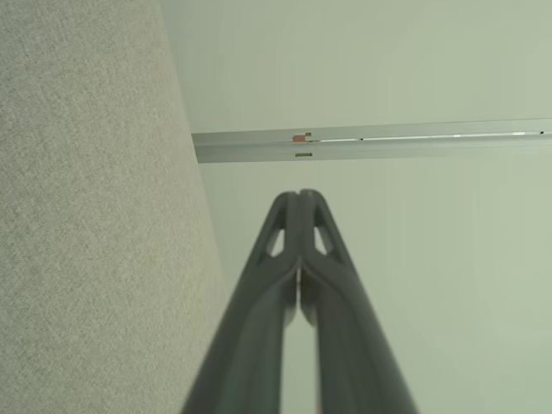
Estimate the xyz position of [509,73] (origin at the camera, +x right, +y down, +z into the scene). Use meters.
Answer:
(0.397, -0.227, 0.662)

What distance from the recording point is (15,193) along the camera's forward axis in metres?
0.200

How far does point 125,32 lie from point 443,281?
85.3cm

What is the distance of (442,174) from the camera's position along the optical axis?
78.3 centimetres

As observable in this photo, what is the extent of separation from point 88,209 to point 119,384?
0.134m

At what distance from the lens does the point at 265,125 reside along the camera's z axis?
78.5cm

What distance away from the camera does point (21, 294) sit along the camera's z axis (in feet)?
0.681

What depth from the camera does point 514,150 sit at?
737 millimetres

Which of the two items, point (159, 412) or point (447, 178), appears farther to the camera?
point (447, 178)

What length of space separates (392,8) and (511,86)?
0.248m

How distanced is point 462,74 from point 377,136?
0.178 metres

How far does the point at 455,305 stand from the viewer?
961 millimetres

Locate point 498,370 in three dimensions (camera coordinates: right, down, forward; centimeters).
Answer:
(58.3, 42.9, 106.5)

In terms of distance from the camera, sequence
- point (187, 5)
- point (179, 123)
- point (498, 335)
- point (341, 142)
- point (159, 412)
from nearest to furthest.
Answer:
point (159, 412)
point (179, 123)
point (187, 5)
point (341, 142)
point (498, 335)

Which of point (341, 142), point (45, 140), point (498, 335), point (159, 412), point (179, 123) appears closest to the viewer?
point (45, 140)

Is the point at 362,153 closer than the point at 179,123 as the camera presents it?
No

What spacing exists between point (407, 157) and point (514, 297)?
45.3cm

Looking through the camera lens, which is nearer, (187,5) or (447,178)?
(187,5)

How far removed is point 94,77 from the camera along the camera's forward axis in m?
0.263

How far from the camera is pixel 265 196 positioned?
871mm

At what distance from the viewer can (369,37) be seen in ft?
2.173

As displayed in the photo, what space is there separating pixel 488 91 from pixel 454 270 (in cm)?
41.2

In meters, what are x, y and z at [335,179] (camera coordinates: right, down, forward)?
(0.122, -0.056, 0.826)
